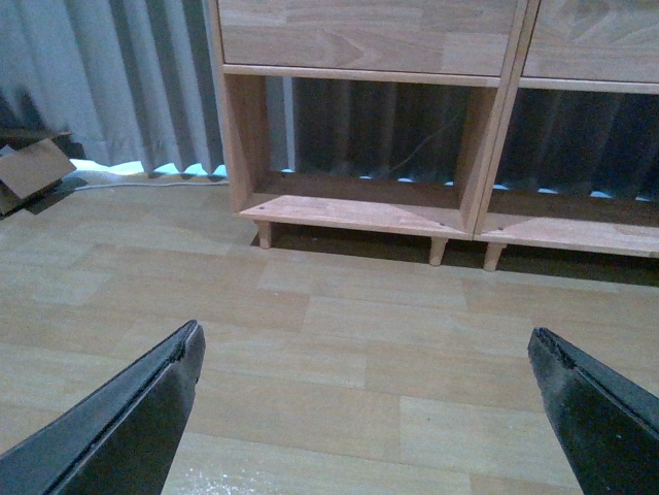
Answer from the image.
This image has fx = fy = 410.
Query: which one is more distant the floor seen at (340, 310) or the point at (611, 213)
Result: the point at (611, 213)
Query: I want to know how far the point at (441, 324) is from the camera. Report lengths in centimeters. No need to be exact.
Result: about 87 centimeters
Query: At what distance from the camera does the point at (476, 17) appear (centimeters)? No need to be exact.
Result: about 75 centimeters
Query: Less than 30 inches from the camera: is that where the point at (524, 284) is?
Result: no
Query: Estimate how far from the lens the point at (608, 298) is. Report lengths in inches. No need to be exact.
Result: about 37 inches
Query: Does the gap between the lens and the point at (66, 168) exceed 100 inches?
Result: no
